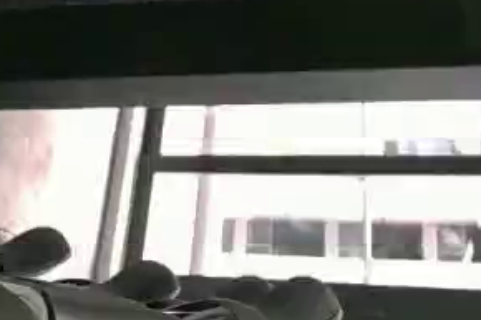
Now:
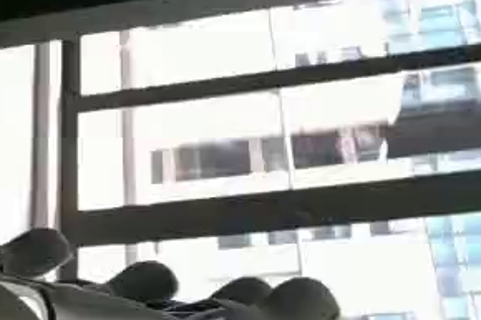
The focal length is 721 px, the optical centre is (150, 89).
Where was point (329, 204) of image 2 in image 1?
[404, 305]
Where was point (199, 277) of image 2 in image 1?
out of view
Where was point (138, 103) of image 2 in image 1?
[216, 171]
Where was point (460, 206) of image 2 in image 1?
out of view
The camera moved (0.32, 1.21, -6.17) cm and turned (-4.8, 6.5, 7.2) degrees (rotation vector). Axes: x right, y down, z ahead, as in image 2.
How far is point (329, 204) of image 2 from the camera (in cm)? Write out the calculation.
Same point in image 1: (404, 305)
Lens distortion: small
With the camera's turn undone = (404, 305) rotated by (4.8, -6.5, -7.2) degrees = (331, 208)
Parallax in y = 208 − 204 = 4 px, too small to triangulate
Depth ≈ 309.1 cm
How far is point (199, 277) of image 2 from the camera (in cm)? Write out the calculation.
Same point in image 1: out of view, so can't triangulate
Depth ≈ 320.0 cm
